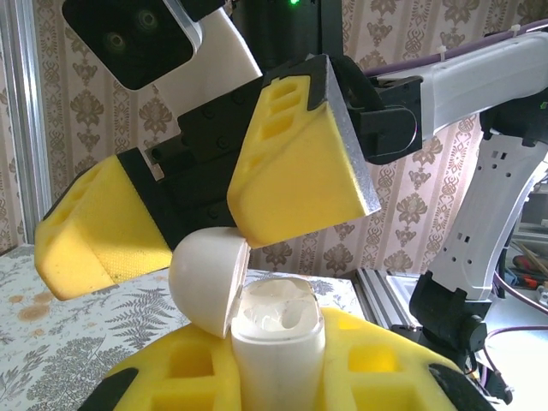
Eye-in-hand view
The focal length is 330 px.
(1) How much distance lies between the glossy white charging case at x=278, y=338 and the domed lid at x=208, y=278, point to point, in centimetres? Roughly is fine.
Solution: 2 centimetres
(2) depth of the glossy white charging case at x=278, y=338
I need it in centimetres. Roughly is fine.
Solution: 6 centimetres
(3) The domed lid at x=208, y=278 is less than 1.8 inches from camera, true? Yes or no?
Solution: no
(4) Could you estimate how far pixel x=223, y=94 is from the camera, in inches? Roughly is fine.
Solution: 6 inches
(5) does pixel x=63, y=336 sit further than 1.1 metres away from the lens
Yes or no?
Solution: no
